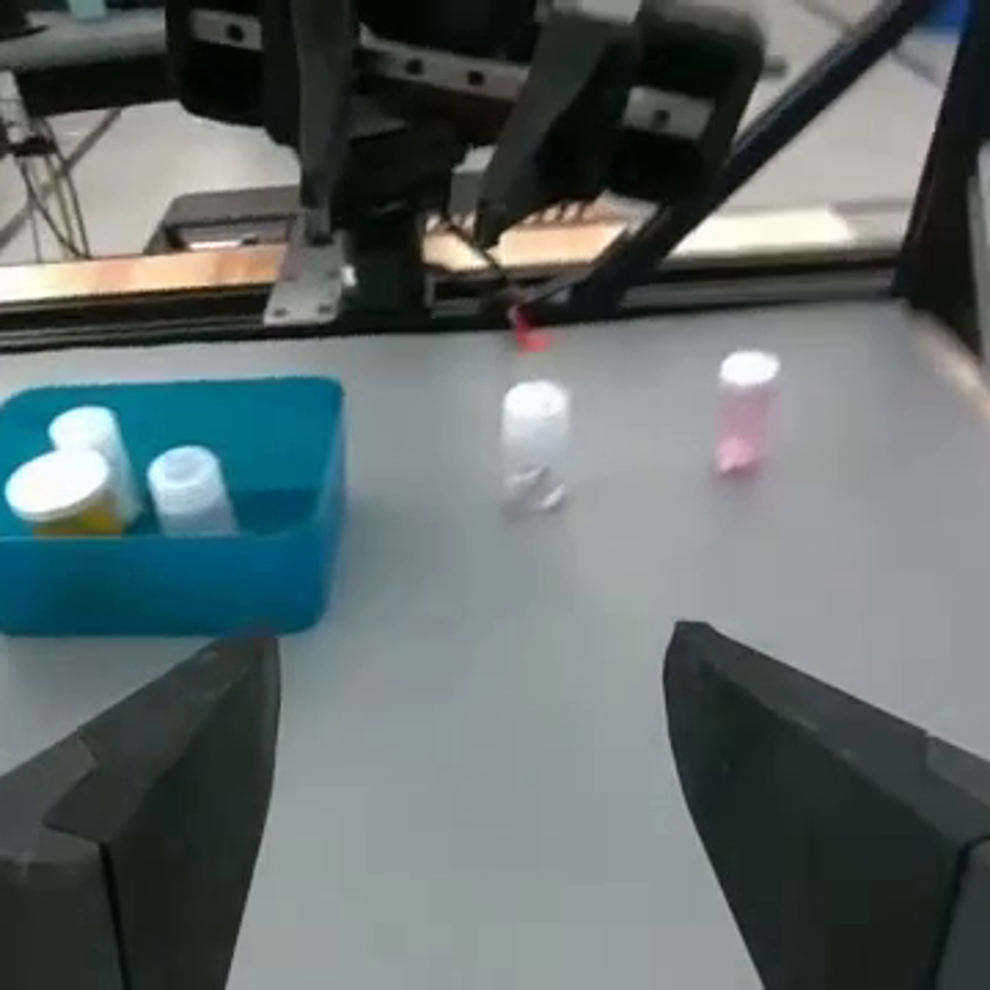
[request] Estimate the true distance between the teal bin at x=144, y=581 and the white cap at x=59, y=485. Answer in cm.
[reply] It comes to 6.1 cm.
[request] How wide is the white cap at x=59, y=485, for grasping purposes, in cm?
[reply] My estimate is 4.7 cm.
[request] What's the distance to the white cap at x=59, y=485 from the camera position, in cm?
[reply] The depth is 40.2 cm.
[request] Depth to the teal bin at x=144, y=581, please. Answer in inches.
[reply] About 15.3 in.
